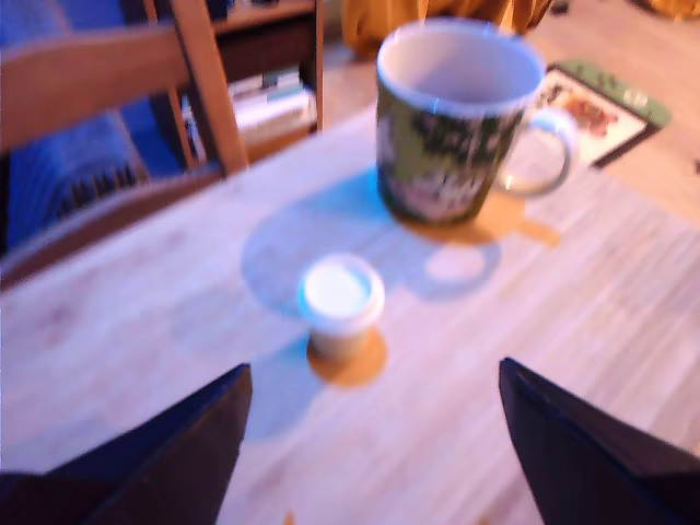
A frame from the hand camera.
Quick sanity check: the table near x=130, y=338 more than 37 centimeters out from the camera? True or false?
false

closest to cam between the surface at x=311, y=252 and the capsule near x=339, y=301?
the capsule near x=339, y=301

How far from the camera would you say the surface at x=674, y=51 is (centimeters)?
198.9 centimeters

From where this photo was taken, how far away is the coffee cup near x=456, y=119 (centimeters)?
22.4 centimeters

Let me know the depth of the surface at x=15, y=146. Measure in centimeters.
36.5 centimeters

